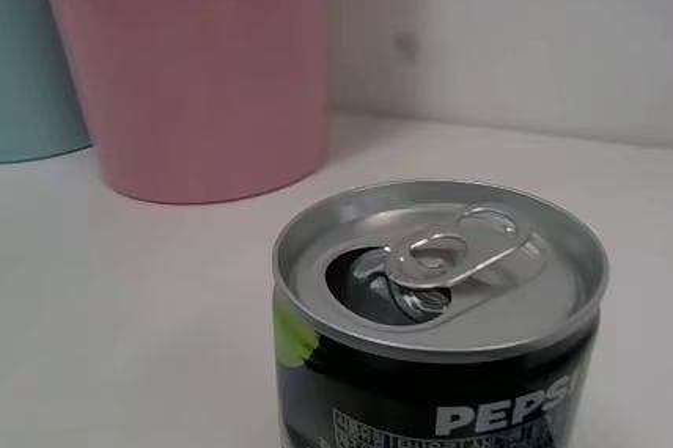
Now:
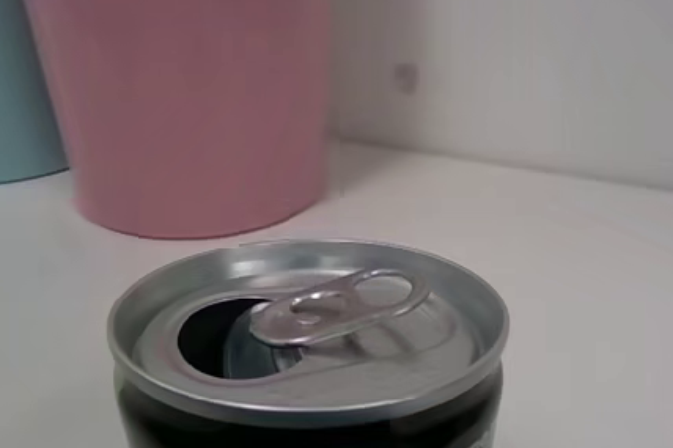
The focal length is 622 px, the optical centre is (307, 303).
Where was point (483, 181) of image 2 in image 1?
[479, 144]
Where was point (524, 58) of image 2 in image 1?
[516, 25]
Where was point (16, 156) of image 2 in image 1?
[44, 135]
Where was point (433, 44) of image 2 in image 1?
[429, 15]
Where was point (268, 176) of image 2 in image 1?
[274, 145]
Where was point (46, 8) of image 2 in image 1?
out of view
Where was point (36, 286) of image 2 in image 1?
[68, 250]
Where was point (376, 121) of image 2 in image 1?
[379, 91]
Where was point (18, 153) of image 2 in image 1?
[45, 132]
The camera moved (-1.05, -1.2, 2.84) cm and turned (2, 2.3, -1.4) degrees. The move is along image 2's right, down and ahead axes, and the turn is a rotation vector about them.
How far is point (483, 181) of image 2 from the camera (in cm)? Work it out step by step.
In image 1: (479, 144)
Lens distortion: small
With the camera's turn undone = (479, 144) rotated by (-2, -2.3, 1.4) degrees = (455, 172)
Parallax in x = 455 − 483 = -28 px
Pixels from centre = 455 − 307 = 148 px
Depth = (focal length × move right − pixels from centre × move ahead) / parallax = (622 × (-1.05) − 148 × 2.84) / (-28) = (-653.1 − 420.32) / (-28) = -1073.42 / (-28) = 38.3 cm
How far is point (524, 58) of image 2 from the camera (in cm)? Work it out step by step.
In image 1: (516, 25)
Lens distortion: small
With the camera's turn undone = (516, 25) rotated by (-2, -2.3, 1.4) degrees = (492, 59)
Parallax in x = 492 − 524 = -32 px
Pixels from centre = 492 − 307 = 185 px
Depth = (focal length × move right − pixels from centre × move ahead) / parallax = (622 × (-1.05) − 185 × 2.84) / (-32) = (-653.1 − 525.4) / (-32) = -1178.5 / (-32) = 36.8 cm
